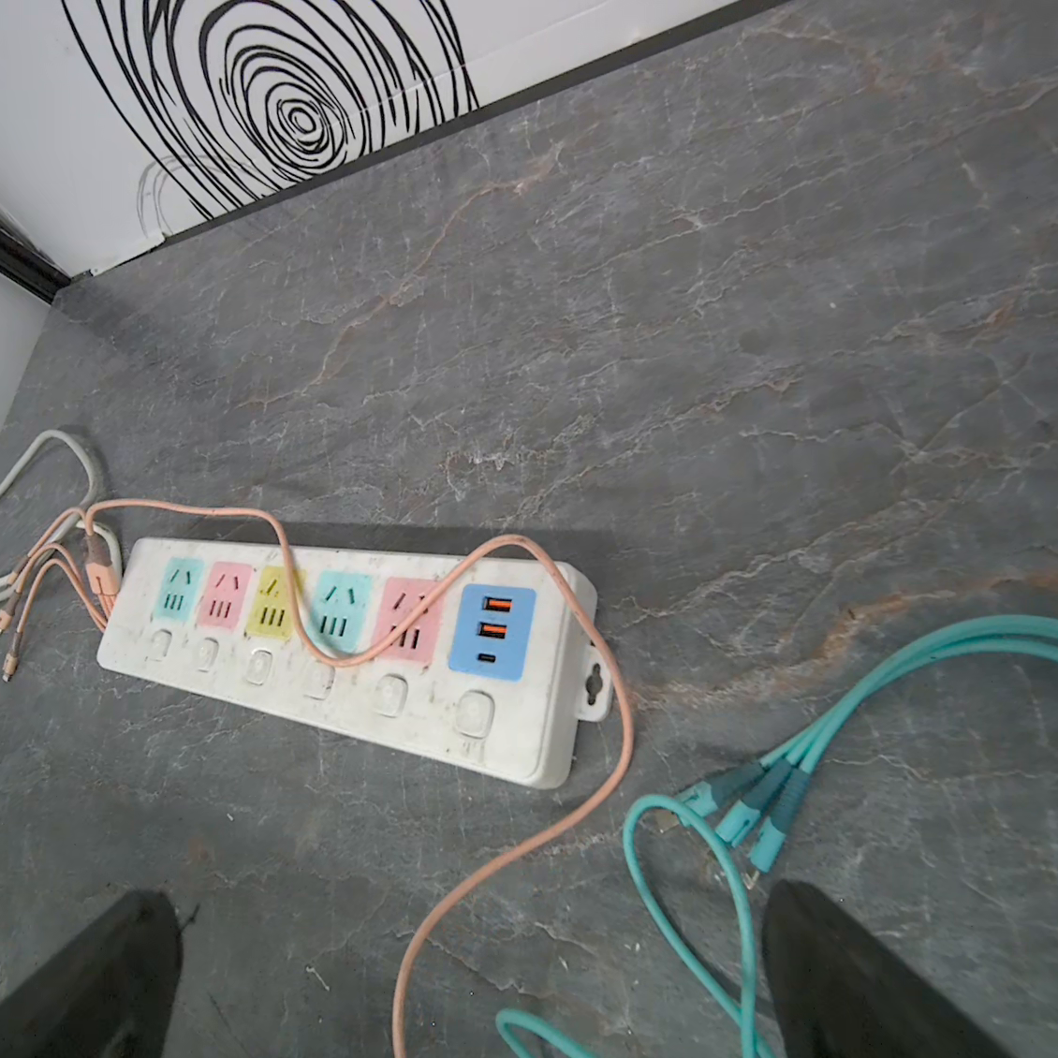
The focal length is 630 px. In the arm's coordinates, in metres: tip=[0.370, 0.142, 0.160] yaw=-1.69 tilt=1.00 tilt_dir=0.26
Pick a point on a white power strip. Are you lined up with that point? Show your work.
White power strip: pixel (344, 639)
Going straight down, the gripper lands at: (685, 885)
Error right in the image ≈ -0.131 m
Error up in the image ≈ 0.094 m
Image right, in the arm's axes = (cos(yaw), sin(yaw)) = (cos(-1.69), sin(-1.69)) = (-0.119, -0.993)
Image up, in the arm's axes = (-sin(yaw), cos(yaw)) = (0.993, -0.119)
Move = error right * image right + error up * image up = -0.131 * (-0.119, -0.993) + 0.094 * (0.993, -0.119) = (0.109, 0.119) m
Target = tip + move = (0.370, 0.142) + (0.109, 0.119) = (0.479, 0.261) m
Distance to move = sqrt(0.109^2 + 0.119^2) = 0.161 m
Lined up (within 0.02 m)? 0.161 >= 0.02, so no
